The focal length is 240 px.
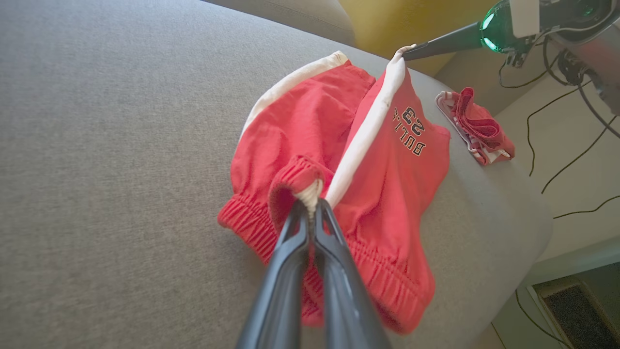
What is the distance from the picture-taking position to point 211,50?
0.742 ft

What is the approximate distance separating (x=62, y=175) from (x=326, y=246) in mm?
143

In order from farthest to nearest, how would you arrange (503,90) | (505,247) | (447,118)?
(503,90)
(447,118)
(505,247)

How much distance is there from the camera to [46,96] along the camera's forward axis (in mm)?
135

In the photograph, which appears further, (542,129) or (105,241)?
(542,129)

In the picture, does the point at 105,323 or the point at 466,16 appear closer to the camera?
the point at 105,323

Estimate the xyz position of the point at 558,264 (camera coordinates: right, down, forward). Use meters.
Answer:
(0.668, 0.262, 0.600)

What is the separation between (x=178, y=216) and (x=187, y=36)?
18.3 cm

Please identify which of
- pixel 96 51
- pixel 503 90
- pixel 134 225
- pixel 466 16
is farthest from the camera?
pixel 503 90

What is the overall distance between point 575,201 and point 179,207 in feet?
3.280

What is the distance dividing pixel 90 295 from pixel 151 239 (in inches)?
1.29

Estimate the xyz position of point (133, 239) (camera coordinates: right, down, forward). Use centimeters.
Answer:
(-9.0, 3.7, 11.9)

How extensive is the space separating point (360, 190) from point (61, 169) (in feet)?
0.528

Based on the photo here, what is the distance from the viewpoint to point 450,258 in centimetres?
23.5

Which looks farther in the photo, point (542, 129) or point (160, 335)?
point (542, 129)

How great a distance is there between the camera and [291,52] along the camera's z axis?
0.964 feet

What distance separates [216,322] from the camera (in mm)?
118

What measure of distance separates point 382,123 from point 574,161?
897mm

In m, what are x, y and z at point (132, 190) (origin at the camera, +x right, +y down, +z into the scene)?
(-0.098, 0.013, 0.130)

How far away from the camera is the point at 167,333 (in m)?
0.108

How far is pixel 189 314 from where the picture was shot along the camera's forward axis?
115mm

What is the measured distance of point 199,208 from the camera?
0.463 ft

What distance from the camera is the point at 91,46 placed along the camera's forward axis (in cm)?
17.0
